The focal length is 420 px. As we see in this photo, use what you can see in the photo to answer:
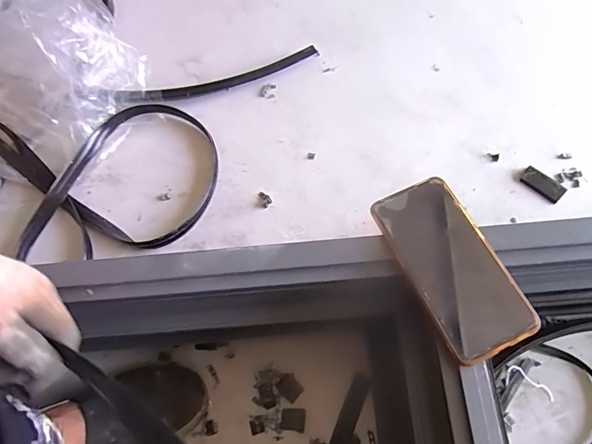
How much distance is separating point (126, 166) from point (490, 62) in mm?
679

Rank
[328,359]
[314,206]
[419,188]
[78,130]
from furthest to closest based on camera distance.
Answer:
[78,130] > [314,206] > [328,359] > [419,188]

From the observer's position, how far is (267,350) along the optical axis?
0.571 m

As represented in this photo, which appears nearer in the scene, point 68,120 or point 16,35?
point 68,120

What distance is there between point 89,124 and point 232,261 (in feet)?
1.600

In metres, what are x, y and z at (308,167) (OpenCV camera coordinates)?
(0.022, -0.091, 0.690)

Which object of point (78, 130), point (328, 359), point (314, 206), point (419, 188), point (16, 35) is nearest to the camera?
point (419, 188)

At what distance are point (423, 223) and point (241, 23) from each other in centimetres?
68.6

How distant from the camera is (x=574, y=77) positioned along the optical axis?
72.5 centimetres

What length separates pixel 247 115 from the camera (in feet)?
2.436

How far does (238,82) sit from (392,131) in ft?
0.961

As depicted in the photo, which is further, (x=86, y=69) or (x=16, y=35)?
(x=16, y=35)

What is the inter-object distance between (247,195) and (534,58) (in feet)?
1.918

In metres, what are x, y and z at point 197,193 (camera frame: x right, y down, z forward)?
(-0.156, -0.045, 0.672)

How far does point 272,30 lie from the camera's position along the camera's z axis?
84.3 cm

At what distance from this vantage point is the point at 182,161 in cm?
73.1

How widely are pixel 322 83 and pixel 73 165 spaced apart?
0.448 meters

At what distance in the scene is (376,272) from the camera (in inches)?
14.68

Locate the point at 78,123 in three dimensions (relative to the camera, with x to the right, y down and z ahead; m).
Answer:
(-0.362, -0.165, 0.716)

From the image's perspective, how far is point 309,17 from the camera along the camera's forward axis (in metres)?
0.853

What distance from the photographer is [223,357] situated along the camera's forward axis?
1.888ft

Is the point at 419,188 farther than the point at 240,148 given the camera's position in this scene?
No

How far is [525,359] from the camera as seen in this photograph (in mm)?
529
